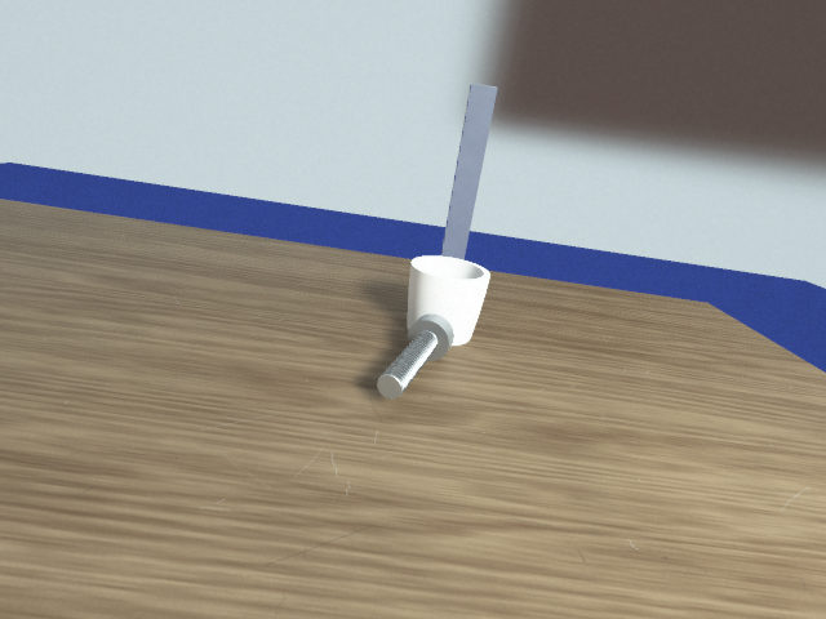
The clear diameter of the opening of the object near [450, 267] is 0.039 metres.
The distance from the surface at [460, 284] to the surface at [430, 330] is 0.030 metres.
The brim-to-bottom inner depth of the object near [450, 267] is 0.036 metres.
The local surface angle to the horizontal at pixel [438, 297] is 87°.
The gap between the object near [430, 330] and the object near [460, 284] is 0.007 metres.
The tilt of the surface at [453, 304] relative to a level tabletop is 86°.
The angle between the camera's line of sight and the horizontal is 22°.
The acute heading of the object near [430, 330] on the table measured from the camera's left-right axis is 70°.
